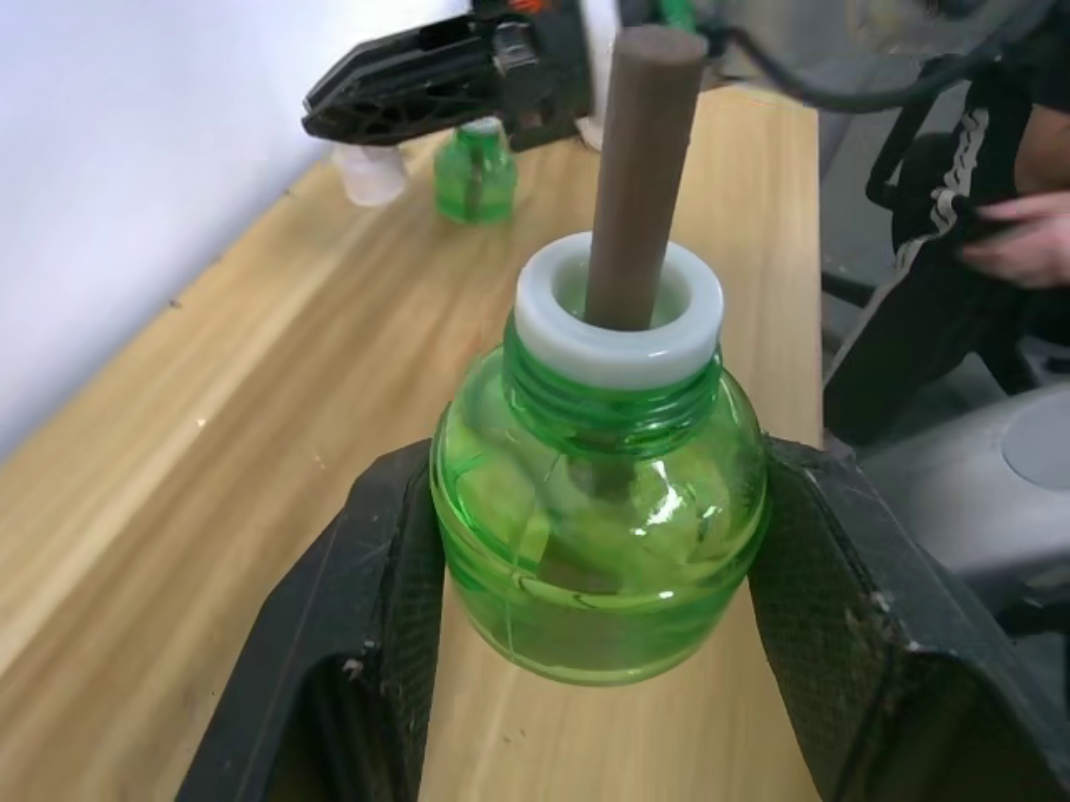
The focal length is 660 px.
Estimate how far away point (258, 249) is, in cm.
31.8
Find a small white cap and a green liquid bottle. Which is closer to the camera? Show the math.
Small white cap: pixel (373, 174), depth: about 25.4 cm
Green liquid bottle: pixel (599, 458), depth: about 6.9 cm
Depths: 6.9 < 25.4
Answer: green liquid bottle
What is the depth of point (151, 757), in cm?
18.2
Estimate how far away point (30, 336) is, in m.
0.232
